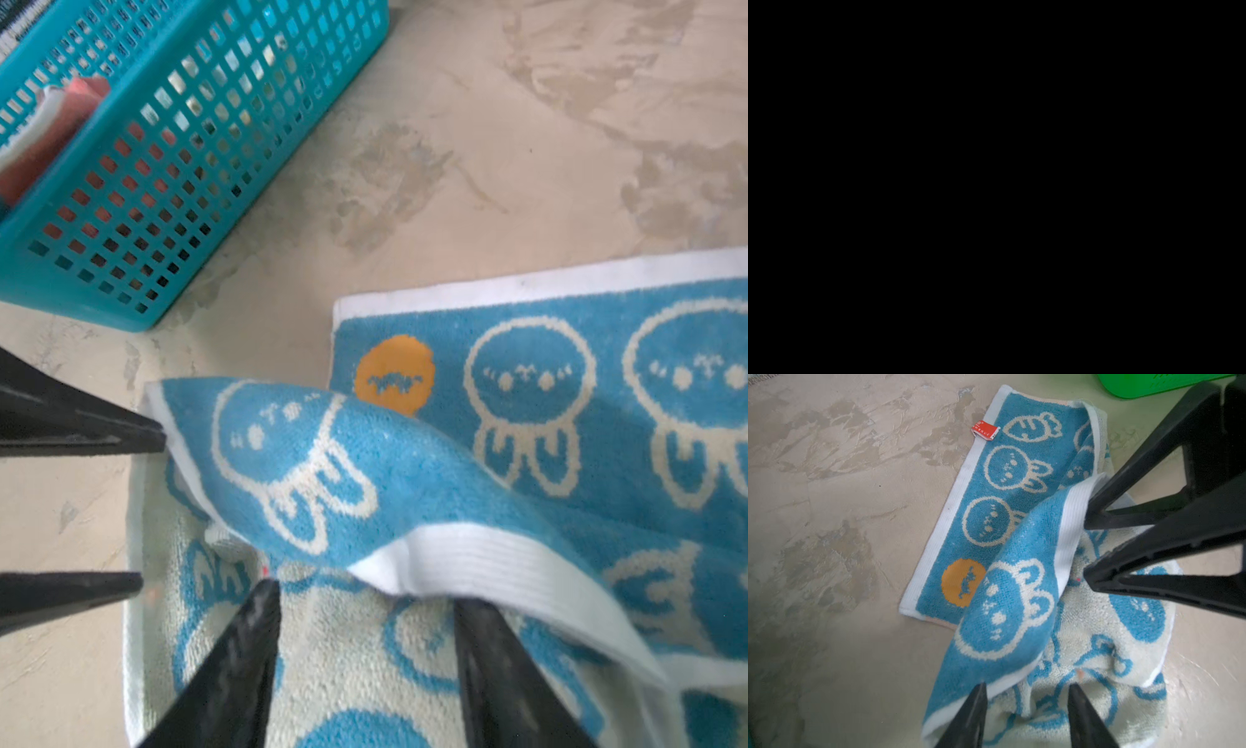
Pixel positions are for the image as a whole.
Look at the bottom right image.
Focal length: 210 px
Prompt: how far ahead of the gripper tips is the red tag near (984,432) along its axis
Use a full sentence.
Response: The forward offset of the red tag near (984,432) from the gripper's fingertips along the gripper's axis is 19.0 cm.

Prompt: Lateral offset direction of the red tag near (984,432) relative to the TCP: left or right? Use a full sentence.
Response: To reach the red tag near (984,432), the hand has to go left.

